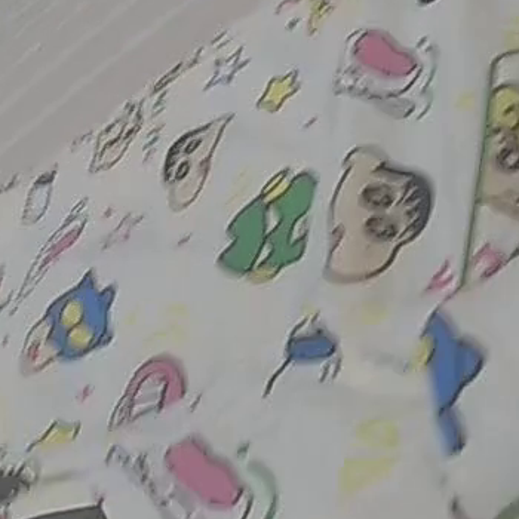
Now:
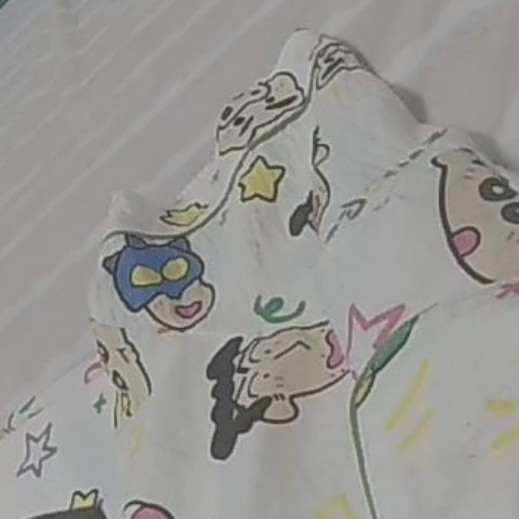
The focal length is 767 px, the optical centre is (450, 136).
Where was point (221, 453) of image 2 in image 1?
[426, 3]
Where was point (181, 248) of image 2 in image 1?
out of view
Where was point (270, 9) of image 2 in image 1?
out of view
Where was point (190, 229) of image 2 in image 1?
out of view
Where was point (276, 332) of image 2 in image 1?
out of view
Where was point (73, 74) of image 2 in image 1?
out of view
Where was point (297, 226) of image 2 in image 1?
out of view
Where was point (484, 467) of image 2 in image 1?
out of view
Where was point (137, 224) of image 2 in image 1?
out of view
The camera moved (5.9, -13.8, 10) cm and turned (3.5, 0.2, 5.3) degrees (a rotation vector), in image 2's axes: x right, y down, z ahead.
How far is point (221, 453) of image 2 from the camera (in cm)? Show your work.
In image 1: (426, 3)
Lens distortion: too large to triangulate
Estimated depth ≈ 22.7 cm
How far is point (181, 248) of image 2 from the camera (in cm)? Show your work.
In image 1: out of view, so can't triangulate
Estimated depth ≈ 30.9 cm
